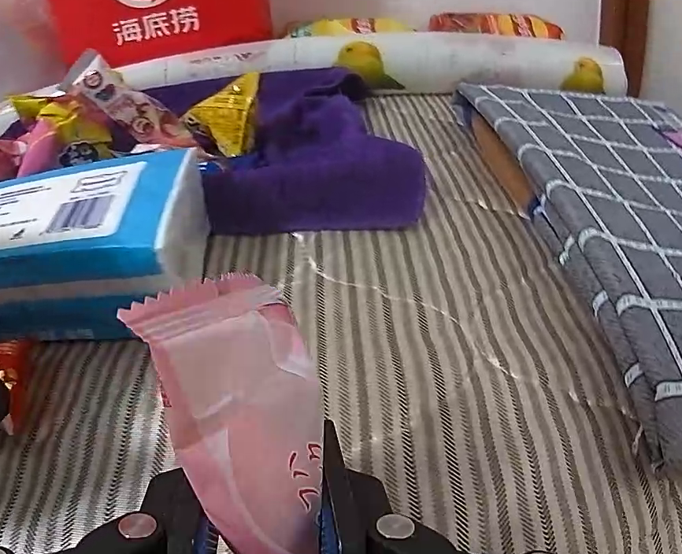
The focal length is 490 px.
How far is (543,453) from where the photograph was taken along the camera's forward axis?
0.550 feet

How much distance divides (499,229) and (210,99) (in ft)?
0.73

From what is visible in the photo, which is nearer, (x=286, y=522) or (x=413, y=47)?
(x=286, y=522)

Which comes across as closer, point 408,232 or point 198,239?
point 198,239

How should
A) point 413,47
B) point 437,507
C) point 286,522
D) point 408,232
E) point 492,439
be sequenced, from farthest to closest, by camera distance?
point 413,47, point 408,232, point 492,439, point 437,507, point 286,522

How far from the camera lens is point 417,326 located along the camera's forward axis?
22.3 centimetres

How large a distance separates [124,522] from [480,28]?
58.9 centimetres

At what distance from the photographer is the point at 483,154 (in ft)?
1.17

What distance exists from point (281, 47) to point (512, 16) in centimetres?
30.1

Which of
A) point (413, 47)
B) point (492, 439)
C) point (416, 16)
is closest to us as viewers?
point (492, 439)

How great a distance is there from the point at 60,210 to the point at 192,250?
7.0 cm

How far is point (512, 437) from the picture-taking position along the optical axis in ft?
0.57

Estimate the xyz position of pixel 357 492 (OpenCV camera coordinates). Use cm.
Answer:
(0.4, 4.2, 8.9)

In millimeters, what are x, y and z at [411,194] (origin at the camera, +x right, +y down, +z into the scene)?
(42, -48, 279)

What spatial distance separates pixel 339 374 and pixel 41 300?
0.470 feet

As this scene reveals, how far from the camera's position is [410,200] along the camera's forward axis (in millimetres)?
279

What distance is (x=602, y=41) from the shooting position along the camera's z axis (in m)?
0.57

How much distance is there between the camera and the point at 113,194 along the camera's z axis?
0.684ft

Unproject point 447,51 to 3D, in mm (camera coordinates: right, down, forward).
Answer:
(109, -218, 429)

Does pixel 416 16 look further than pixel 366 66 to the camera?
Yes

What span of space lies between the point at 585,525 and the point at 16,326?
0.27 m

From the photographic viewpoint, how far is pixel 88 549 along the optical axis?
63mm

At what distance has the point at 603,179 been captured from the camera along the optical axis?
272mm
